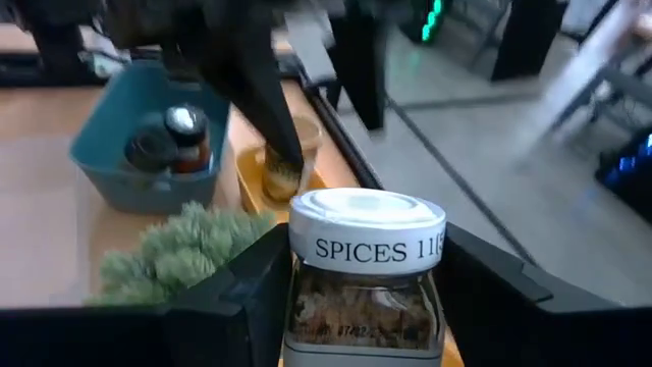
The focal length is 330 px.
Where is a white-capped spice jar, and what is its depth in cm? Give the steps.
Pixel: (364, 275)
Edge pixels: (293, 277), (432, 277)
Size in pixels = 432 - 293 = 139 px
Real size ≈ 3.6 cm
Distance = focal length × real size / size in pixels = 330 × 3.6 / 139 = 8.5 cm
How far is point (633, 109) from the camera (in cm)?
250.7
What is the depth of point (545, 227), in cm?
179.5
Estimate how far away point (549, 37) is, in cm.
295.5
